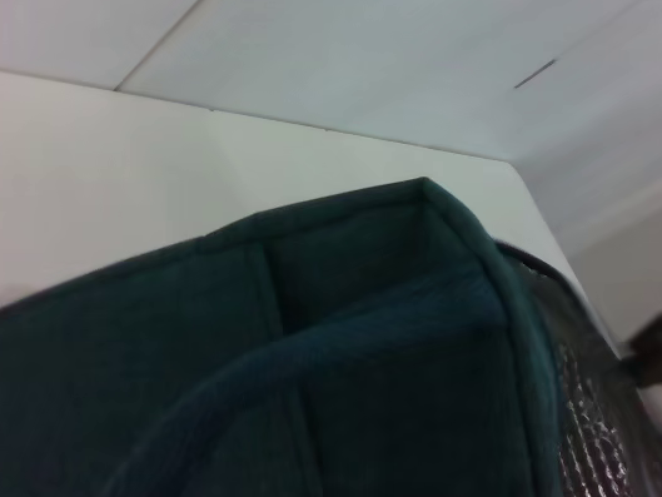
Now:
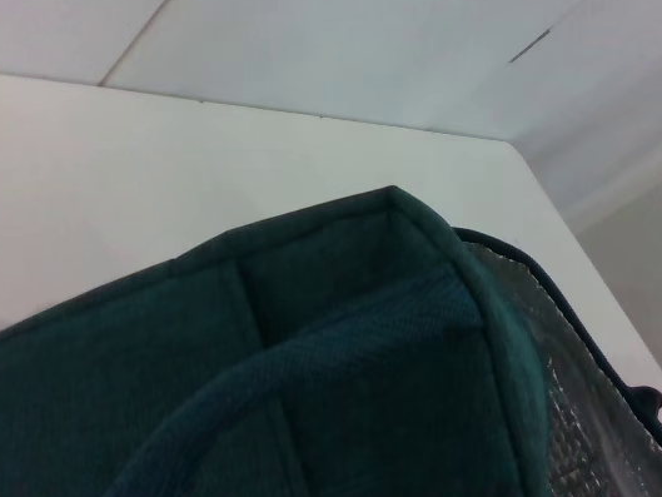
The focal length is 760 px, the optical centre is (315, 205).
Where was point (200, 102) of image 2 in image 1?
[211, 110]
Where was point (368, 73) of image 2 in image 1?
[375, 91]
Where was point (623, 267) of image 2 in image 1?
[616, 289]
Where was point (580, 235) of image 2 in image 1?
[575, 255]
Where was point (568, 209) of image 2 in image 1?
[565, 229]
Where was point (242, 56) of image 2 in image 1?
[254, 70]
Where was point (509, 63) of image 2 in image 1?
[514, 88]
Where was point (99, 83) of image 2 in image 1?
[114, 88]
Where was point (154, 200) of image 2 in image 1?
[160, 205]
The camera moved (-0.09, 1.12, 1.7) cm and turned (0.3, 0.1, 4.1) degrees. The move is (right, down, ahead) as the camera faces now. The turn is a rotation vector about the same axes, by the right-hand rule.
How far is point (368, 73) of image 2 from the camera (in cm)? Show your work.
Same point in image 1: (375, 91)
Lens distortion: small
Corrected for the turn = (375, 91) rotated by (-0.3, -0.1, -4.1) degrees = (365, 91)
Disparity in y = 91 - 73 = 18 px
Pixels from centre = 91 - 205 = -114 px
Depth = (focal length * move down - pixels from centre * move ahead) / disparity = (760 * 1.12 - (-114) * 1.7) / 18 = (851.2 - (-193.8)) / 18 = 1045 / 18 = 58.1 cm
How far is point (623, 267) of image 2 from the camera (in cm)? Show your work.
Same point in image 1: (616, 289)
Lens distortion: small
Corrected for the turn = (616, 289) rotated by (-0.3, -0.1, -4.1) degrees = (620, 271)
Disparity in y = 271 - 267 = 4 px, too small to triangulate
Depth by eye: about 157.7 cm
